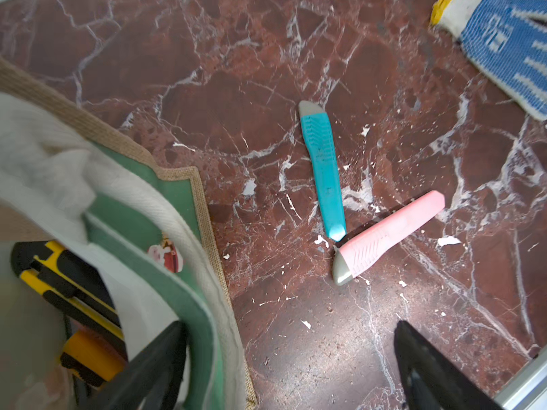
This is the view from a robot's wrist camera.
Operator: How deep is the yellow knife at <69, 280> relative to the fingertips, in the gripper's pointing direction, in mm?
Robot: about 91 mm
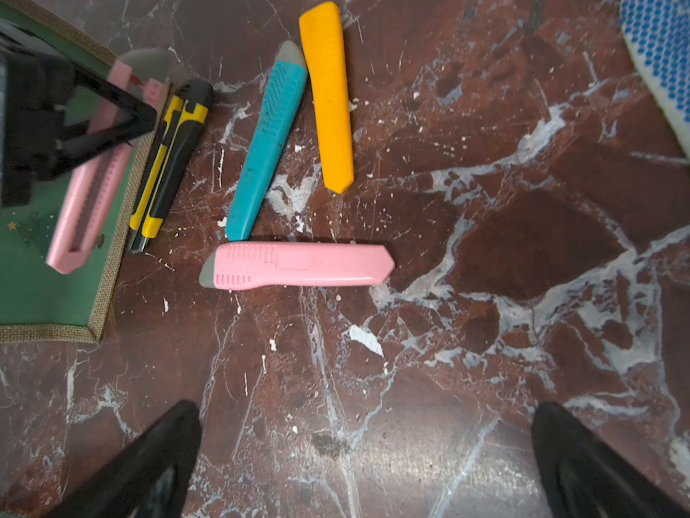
Operator: How deep is the wide pink knife at <299, 264> relative to the fingertips, in the gripper's pointing direction, in mm?
Robot: about 139 mm
